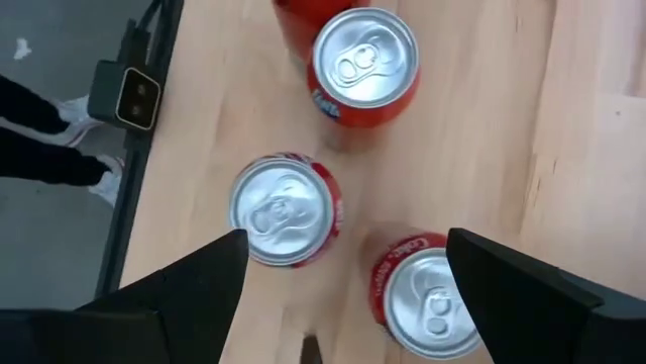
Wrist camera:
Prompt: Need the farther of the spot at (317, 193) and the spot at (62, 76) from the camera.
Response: The spot at (62, 76).

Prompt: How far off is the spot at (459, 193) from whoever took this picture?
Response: Approximately 28.2 cm.

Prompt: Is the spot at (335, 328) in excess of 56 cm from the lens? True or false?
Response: False.

